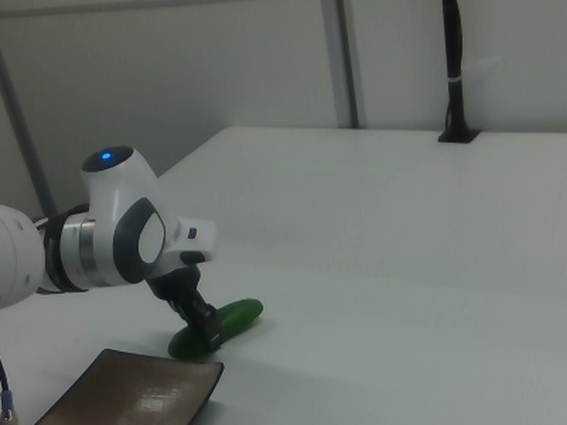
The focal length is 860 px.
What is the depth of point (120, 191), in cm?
105.1
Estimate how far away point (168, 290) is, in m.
1.193
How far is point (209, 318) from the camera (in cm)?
121.4
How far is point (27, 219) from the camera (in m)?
0.852
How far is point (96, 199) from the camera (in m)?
1.047
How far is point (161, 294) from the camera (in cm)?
120.2
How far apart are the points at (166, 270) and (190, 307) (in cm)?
8.1
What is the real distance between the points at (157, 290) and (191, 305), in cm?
5.4
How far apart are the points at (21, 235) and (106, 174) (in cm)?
24.7
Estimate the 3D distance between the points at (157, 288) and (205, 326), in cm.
8.7
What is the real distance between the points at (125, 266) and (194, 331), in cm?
31.4
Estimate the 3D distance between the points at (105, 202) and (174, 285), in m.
0.189
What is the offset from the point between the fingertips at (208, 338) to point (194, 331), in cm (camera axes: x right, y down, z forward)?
-2.3, -1.1, 0.8
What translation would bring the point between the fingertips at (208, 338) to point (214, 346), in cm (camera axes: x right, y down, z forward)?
1.1, 1.2, -3.3
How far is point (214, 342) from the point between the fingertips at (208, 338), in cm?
4.3
